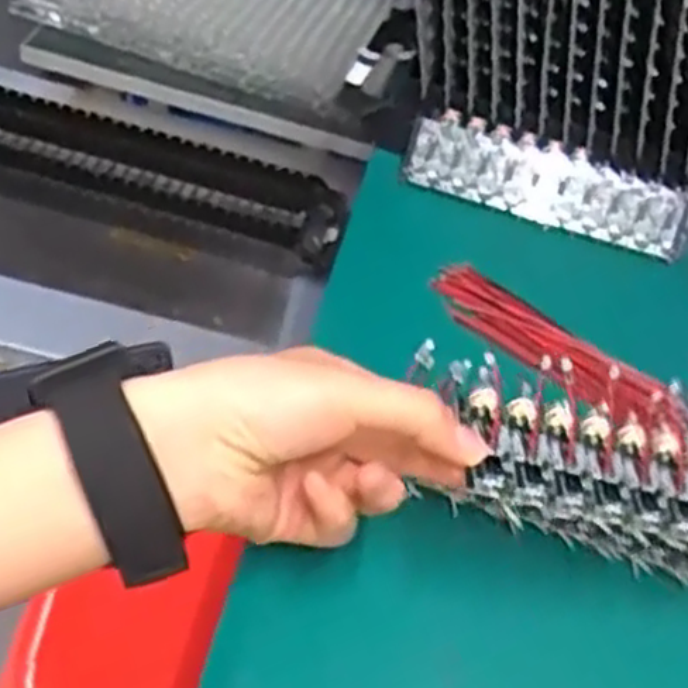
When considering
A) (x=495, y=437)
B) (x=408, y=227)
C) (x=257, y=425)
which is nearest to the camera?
(x=257, y=425)

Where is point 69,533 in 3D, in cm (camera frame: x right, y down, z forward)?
(-8.5, 5.9, 31.2)

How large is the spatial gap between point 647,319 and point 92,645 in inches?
18.34

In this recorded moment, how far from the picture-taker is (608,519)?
0.358 metres

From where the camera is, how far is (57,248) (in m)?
1.039

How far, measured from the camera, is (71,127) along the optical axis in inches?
42.30

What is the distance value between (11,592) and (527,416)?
0.620 ft

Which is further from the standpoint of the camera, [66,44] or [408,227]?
[66,44]

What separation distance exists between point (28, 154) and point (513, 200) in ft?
2.065

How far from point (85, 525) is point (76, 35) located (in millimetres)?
937

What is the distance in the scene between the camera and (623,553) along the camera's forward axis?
416 millimetres

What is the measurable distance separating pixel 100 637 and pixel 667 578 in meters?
0.476

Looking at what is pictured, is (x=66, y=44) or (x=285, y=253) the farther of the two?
(x=66, y=44)

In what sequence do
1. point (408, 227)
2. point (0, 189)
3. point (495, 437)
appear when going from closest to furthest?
1. point (495, 437)
2. point (408, 227)
3. point (0, 189)

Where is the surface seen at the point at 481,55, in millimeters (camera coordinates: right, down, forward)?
(87, -182, 627)

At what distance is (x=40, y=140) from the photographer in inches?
42.17

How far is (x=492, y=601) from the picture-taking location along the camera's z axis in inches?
15.85

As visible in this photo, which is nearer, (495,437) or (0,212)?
(495,437)

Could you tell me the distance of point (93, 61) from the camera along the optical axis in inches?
44.17

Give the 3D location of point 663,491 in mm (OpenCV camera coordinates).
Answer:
(119, 55, 378)

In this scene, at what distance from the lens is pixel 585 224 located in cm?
59.0

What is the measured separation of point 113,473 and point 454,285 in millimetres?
262

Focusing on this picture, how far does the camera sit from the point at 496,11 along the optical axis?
603mm
